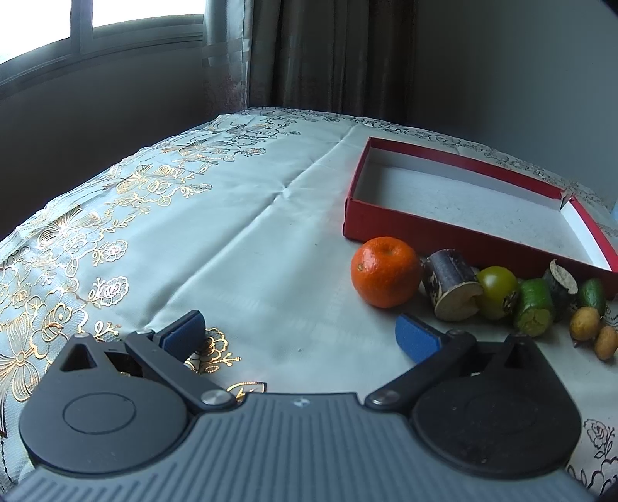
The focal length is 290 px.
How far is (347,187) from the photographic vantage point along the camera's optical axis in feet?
0.99

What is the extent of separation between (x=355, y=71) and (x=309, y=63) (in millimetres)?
222

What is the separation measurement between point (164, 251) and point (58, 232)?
0.14 metres

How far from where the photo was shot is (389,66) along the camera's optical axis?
1022mm

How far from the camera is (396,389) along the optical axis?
64 mm

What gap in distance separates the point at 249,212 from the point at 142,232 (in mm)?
99

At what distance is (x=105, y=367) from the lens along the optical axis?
0.217 ft

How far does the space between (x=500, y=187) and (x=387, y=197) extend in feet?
0.62

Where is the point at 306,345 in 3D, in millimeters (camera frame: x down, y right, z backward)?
(54, 3, -148)

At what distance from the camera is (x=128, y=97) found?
617 millimetres

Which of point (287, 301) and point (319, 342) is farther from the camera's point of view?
point (287, 301)

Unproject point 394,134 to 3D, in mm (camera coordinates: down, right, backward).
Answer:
(-212, 179, -503)

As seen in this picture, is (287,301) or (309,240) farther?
(309,240)

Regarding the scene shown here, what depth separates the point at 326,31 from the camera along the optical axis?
70.7cm

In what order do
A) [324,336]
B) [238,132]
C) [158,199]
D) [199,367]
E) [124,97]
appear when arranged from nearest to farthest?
[199,367], [324,336], [158,199], [238,132], [124,97]

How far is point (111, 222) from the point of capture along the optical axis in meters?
0.23

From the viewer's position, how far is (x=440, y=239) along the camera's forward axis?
0.653 feet
